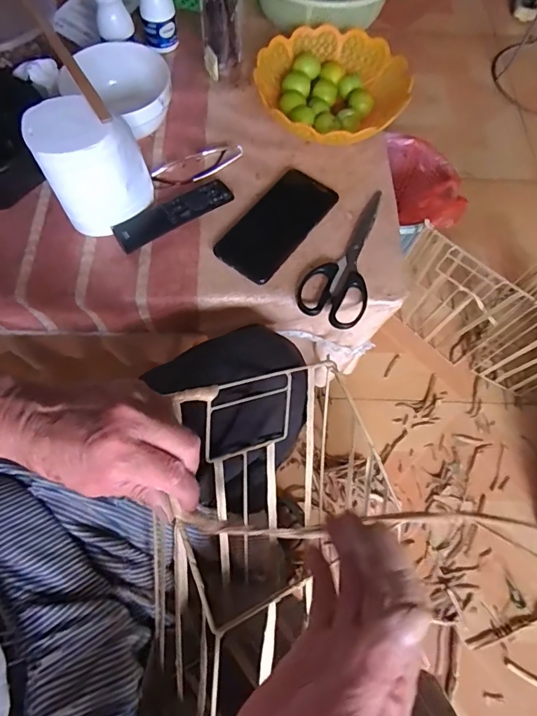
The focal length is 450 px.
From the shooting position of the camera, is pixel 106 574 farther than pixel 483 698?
No

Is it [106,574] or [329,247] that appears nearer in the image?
[106,574]

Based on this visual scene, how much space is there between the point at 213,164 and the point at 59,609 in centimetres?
49.6

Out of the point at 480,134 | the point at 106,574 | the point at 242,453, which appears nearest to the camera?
the point at 106,574

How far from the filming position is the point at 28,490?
14.87 inches

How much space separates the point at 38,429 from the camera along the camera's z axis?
0.303 meters

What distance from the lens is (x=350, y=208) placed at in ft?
1.804

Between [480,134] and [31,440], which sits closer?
[31,440]

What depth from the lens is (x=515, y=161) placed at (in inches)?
46.73

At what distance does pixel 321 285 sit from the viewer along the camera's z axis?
0.505 metres

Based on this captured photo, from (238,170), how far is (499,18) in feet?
4.310

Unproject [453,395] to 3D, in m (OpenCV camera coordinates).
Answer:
(0.372, 0.072, 0.925)

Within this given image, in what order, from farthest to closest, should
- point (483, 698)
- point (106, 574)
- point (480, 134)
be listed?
point (480, 134), point (483, 698), point (106, 574)

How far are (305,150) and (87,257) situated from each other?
0.313 meters

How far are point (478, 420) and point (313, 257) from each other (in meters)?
0.589

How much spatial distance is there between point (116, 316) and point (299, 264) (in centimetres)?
22.2

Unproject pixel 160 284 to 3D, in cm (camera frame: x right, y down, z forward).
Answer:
(-12.4, -8.6, 50.3)

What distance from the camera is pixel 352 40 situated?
595mm

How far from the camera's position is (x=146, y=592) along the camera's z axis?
16.28 inches

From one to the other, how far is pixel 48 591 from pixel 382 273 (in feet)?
1.481

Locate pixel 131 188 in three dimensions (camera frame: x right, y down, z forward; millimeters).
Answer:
(-151, -187, 473)

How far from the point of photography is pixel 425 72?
124.6cm

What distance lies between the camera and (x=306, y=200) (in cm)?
54.3
